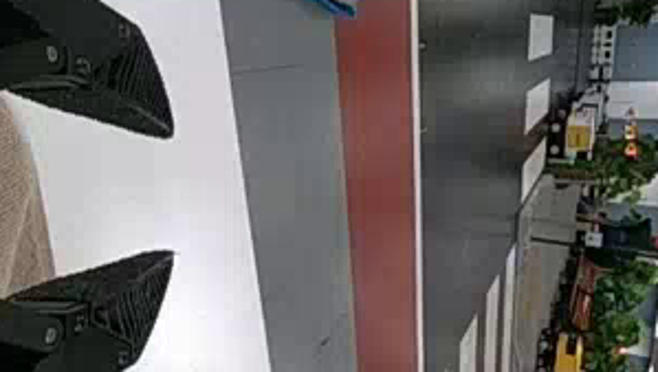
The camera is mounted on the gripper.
For the log: distance between pixel column 218, row 214 and pixel column 353, row 210? Give it in meters. No need to be exact. Digits only.

1.9

Tell me the distance from the viewpoint to pixel column 218, row 214. Give it in meters. No need to be exact. Digits only.

0.4

Does the gap between the lens and pixel column 214, row 300 exceed 0.18 m? Yes or no?

Yes

Depth of pixel column 593, row 333 from the viewer? Give it in meters. No need to be exact. Digits only.

9.7

What's the distance to pixel column 606, row 20 from the camera position? Give it in meters. No need to be exact. Digits only.

12.7

How far does the camera sit from pixel column 353, row 210? Give it in meters. No need to be exact. Digits only.

2.3

